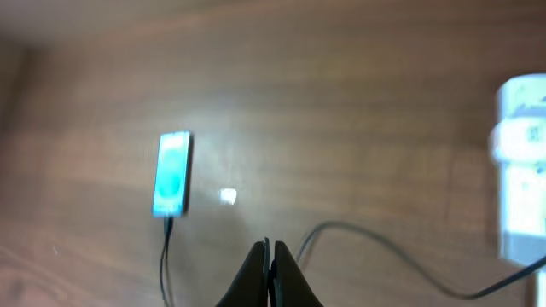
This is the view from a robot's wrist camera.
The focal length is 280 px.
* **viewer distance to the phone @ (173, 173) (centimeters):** 48.8
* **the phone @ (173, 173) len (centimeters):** 15.2
